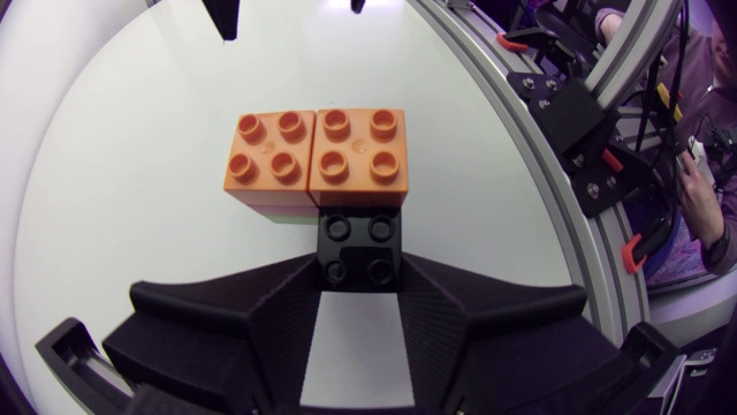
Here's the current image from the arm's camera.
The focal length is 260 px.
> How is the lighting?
Bright, with a purple tint at the right
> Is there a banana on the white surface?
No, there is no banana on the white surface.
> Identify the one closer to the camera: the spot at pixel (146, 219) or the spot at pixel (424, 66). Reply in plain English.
The spot at pixel (146, 219), I think.
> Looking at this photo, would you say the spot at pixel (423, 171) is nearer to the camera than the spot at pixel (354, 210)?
No
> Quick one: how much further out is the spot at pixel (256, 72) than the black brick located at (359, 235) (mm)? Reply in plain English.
Something like 168 millimeters.
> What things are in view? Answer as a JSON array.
["orange bricks", "black brick", "black gripper jaws", "white surface", "metal frame", "person"]
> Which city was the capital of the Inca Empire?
Cusco
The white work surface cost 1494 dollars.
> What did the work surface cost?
The work surface cost 1494 dollars.
